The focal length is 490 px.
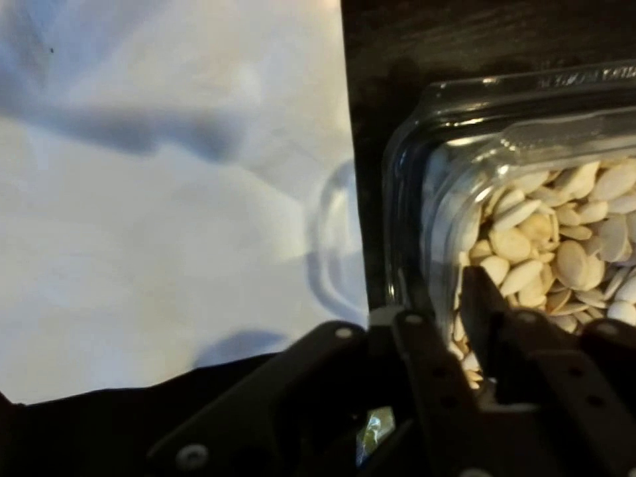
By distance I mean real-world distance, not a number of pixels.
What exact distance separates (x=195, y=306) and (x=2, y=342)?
0.261ft

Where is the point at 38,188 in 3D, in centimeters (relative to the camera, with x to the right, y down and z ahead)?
(-10.1, -1.8, 18.6)

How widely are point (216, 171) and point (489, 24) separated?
0.387 feet

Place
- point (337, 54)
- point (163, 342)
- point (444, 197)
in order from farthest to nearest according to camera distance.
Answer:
point (163, 342), point (337, 54), point (444, 197)

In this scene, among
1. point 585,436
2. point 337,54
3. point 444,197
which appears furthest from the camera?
point 337,54

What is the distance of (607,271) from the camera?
7.44 inches

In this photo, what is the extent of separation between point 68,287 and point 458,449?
183mm

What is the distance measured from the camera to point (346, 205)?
0.682 feet

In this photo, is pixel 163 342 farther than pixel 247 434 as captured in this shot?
Yes

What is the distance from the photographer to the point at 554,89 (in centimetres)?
19.1

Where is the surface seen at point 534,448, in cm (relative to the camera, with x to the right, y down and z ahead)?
(3.8, 3.7, 8.2)

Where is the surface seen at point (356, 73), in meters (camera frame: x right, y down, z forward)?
(0.015, -0.061, 0.181)

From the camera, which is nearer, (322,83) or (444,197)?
(444,197)

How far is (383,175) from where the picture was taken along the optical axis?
0.650 feet

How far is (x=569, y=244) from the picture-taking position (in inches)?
7.13

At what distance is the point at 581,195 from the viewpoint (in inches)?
6.73

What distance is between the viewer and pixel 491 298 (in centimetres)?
14.0

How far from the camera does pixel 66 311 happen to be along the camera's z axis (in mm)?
214

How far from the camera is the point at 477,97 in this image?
18.5 cm

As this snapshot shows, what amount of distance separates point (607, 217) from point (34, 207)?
0.216 meters

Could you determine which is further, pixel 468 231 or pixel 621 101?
pixel 621 101

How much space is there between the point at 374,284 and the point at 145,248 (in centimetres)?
10.3

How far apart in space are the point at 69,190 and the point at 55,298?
0.051 metres
